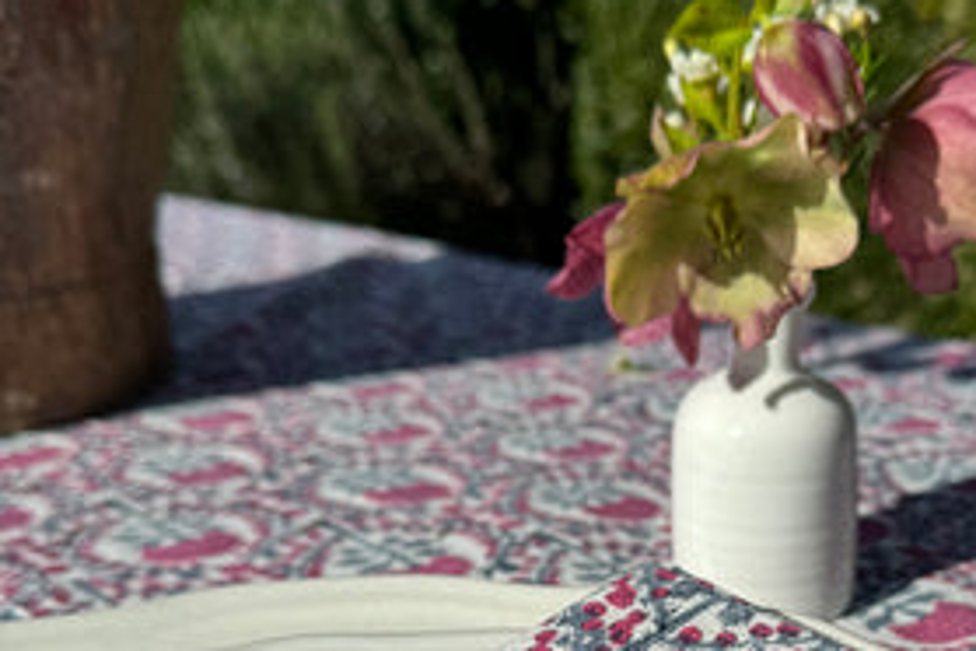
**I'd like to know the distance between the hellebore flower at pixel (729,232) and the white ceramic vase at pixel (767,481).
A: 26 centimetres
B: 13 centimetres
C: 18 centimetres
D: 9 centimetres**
D: 9 centimetres

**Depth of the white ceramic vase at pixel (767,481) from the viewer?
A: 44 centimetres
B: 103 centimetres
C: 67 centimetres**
C: 67 centimetres

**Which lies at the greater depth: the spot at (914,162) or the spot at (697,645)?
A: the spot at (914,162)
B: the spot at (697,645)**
A: the spot at (914,162)

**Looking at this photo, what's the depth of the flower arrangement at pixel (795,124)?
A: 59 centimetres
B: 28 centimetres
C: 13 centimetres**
A: 59 centimetres

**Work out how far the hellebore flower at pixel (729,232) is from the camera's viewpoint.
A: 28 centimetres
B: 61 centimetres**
B: 61 centimetres

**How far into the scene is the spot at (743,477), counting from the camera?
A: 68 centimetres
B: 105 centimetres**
A: 68 centimetres

